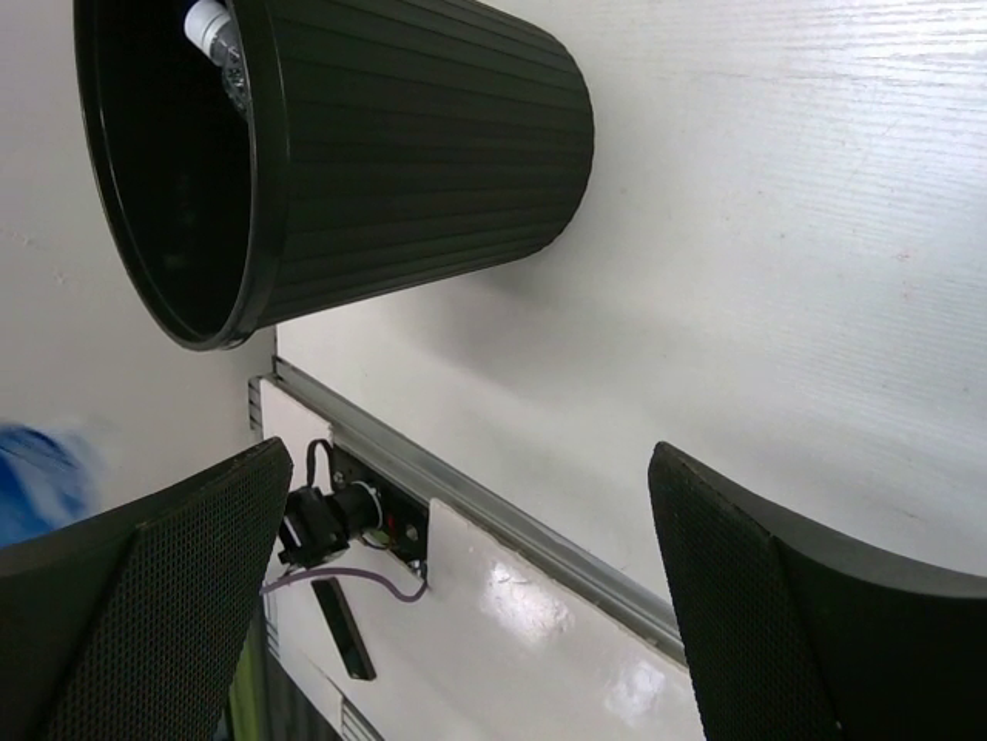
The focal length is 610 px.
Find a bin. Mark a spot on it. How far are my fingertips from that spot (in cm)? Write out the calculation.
Where the fingertips would meet: at (468, 447), depth ≈ 14.9 cm
Bin: at (417, 153), depth ≈ 32.0 cm
Forward = object depth - fingertip depth = 32.0 - 14.9 = 17.1 cm
Right of the fingertips ≈ -3.5 cm
Down from the fingertips ≈ -13.7 cm
Total distance = √(forward² + right² + down²) = √(17.1² + (-3.5)² + (-13.7)²) = 22.2 cm
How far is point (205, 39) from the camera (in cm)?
37.2
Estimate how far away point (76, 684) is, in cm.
7.2
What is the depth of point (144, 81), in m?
0.387
